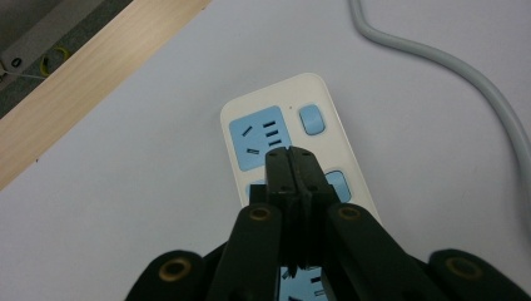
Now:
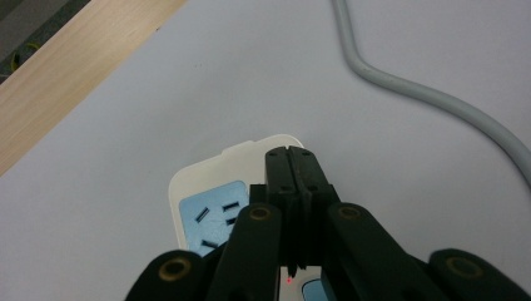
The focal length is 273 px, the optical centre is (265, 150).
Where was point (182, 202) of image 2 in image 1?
[231, 123]
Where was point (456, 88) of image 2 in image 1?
[443, 45]
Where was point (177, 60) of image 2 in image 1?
[219, 31]
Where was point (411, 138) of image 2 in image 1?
[407, 83]
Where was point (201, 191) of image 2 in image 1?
[245, 114]
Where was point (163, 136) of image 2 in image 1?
[208, 88]
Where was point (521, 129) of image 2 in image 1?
[493, 74]
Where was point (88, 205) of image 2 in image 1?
[147, 143]
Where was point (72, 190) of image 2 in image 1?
[133, 132]
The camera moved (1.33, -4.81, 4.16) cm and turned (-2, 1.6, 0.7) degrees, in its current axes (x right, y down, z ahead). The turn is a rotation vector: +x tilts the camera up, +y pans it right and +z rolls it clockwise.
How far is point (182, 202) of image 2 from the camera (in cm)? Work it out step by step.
Same point in image 1: (231, 123)
Lens distortion: small
Without the rotation = (231, 123) rotated by (2, -1.6, -0.7) degrees = (223, 114)
Disparity in y = 114 - 202 = -88 px
Pixels from centre = 114 - 150 = -36 px
Depth = (focal length * move down - pixels from centre * move ahead) / disparity = (273 * (-4.81) - (-36) * 4.16) / (-88) = (-1313.13 - (-149.76)) / (-88) = -1163.37 / (-88) = 13.2 cm
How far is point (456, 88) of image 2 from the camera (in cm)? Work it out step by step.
Same point in image 1: (443, 45)
Lens distortion: small
Without the rotation = (443, 45) rotated by (2, -1.6, -0.7) degrees = (433, 34)
Disparity in y = 34 - 88 = -54 px
Pixels from centre = 34 - 150 = -116 px
Depth = (focal length * move down - pixels from centre * move ahead) / disparity = (273 * (-4.81) - (-116) * 4.16) / (-54) = (-1313.13 - (-482.56)) / (-54) = -830.57 / (-54) = 15.4 cm
